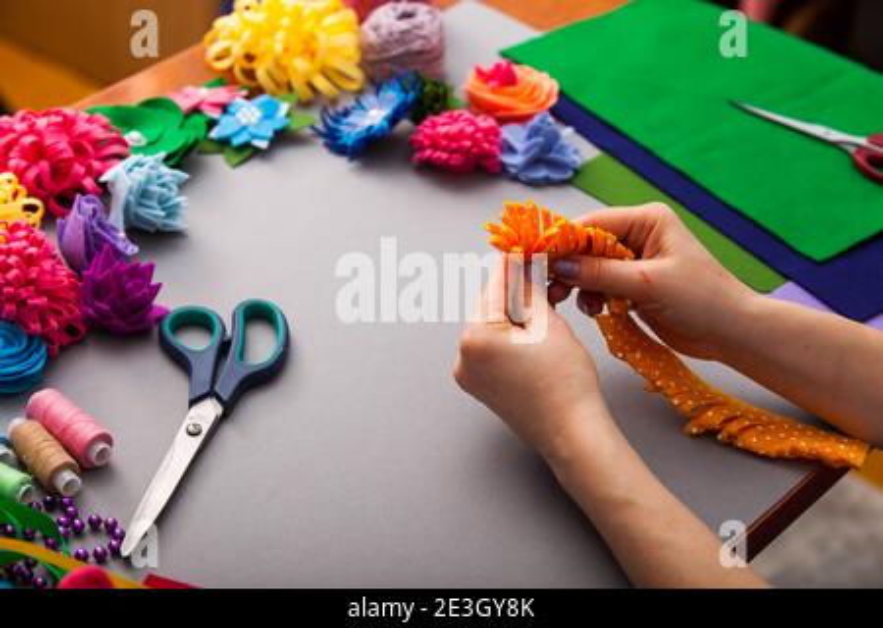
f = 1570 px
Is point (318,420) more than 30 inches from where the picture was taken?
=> yes
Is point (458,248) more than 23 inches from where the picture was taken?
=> yes
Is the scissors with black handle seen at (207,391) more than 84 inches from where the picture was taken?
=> no
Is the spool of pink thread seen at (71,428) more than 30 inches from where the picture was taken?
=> yes
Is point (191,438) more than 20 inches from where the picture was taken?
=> yes
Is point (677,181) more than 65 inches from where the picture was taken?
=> no
